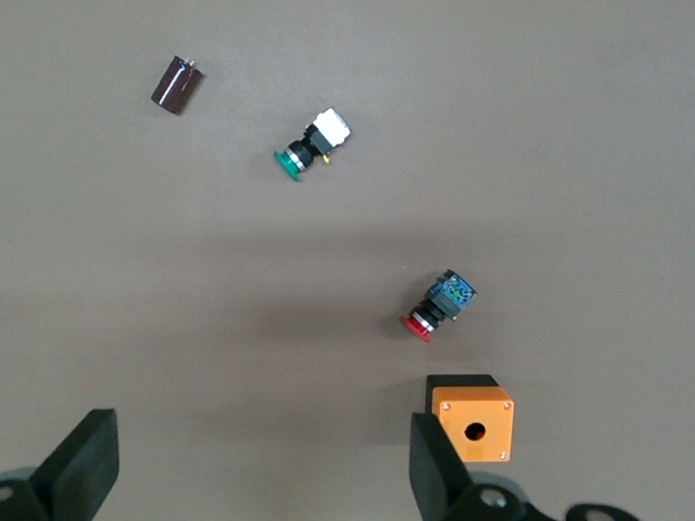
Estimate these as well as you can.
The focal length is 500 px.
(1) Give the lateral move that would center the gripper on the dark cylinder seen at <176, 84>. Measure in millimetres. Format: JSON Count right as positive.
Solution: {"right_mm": -112}
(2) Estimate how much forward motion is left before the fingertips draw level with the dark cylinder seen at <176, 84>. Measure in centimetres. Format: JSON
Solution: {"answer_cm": 36.0}
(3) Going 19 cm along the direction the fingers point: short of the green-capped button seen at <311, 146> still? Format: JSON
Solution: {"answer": true}
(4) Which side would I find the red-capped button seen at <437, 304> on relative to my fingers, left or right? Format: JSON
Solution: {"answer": "right"}
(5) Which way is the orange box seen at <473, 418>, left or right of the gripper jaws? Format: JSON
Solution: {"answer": "right"}
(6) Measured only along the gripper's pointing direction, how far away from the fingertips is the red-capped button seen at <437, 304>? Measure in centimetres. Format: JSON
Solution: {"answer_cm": 36.7}
